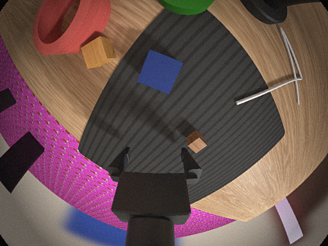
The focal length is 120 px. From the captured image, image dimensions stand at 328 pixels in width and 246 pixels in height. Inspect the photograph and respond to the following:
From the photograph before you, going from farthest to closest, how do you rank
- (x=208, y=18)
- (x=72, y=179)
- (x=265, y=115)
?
(x=72, y=179), (x=265, y=115), (x=208, y=18)

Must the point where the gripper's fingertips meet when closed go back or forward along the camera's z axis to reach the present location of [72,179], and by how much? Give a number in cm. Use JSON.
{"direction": "forward", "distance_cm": 142.6}

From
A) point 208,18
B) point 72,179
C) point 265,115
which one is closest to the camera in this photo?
point 208,18

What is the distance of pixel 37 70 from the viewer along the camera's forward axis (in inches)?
4.95

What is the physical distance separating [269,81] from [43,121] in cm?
199.0

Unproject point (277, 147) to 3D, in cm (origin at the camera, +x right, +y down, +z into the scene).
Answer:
(26.2, 5.7, 19.4)

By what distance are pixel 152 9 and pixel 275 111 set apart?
0.245m

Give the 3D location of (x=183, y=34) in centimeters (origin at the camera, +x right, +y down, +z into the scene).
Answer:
(2.2, -10.2, 11.5)

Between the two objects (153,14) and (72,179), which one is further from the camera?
(72,179)

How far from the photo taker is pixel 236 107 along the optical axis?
0.507 ft

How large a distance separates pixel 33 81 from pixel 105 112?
191mm

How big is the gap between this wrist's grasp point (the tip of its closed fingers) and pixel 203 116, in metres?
0.083

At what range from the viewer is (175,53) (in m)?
0.127

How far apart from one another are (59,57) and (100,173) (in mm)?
1666

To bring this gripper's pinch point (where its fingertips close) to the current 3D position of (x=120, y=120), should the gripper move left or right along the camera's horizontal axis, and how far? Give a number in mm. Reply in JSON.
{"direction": "left", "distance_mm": 49}

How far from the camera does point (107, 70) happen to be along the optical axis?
5.41 inches

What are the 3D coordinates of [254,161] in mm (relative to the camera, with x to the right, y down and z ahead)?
(197, 84, 208)

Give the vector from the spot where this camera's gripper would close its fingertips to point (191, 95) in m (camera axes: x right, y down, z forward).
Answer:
(0.047, -0.075, -0.025)

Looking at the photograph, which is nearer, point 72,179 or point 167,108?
point 167,108

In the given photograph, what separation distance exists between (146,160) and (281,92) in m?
0.267

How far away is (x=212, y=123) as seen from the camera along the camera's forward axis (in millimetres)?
167

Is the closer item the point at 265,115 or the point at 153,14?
the point at 153,14

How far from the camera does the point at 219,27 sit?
0.350 feet

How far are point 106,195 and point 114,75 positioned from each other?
7.420 feet

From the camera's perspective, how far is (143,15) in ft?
0.343

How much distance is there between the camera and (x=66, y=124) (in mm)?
177

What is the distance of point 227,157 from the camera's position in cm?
19.9
